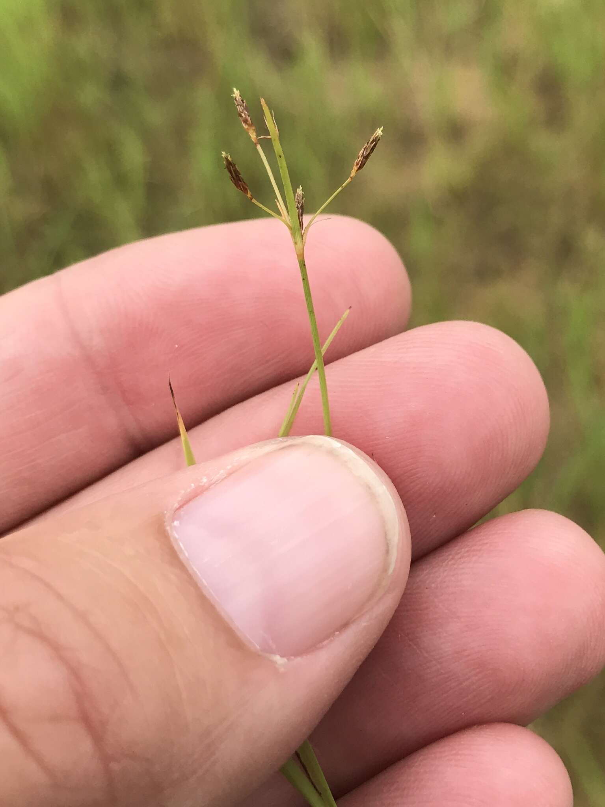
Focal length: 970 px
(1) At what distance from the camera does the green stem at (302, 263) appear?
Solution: 8.6 cm
